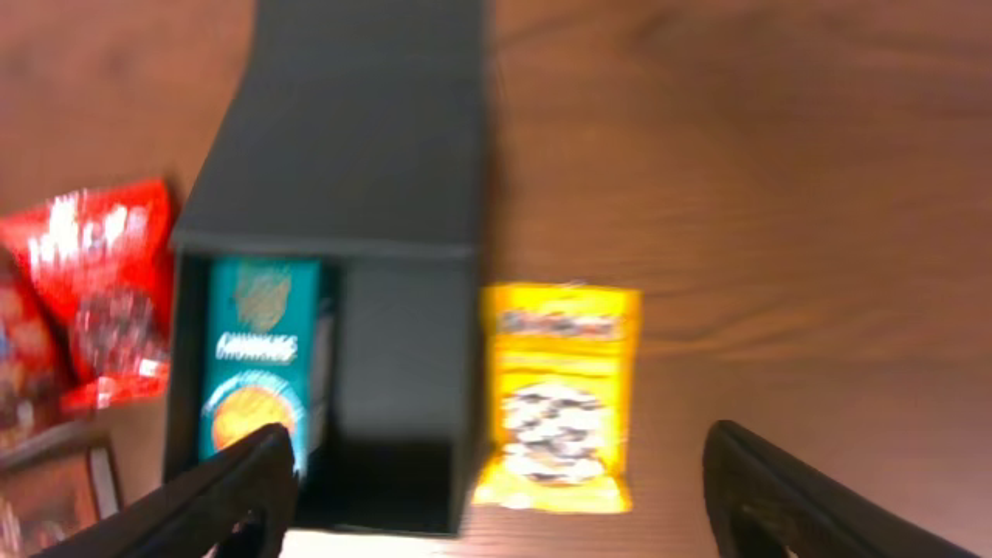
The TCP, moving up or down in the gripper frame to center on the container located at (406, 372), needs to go 163 millimetres down.
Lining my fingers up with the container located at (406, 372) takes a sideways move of 69 millimetres to the left.
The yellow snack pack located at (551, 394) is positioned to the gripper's right.
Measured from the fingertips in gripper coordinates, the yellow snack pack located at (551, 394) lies 42 millimetres to the right, 163 millimetres down and 232 millimetres forward.
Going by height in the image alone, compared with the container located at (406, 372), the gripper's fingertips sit lower.
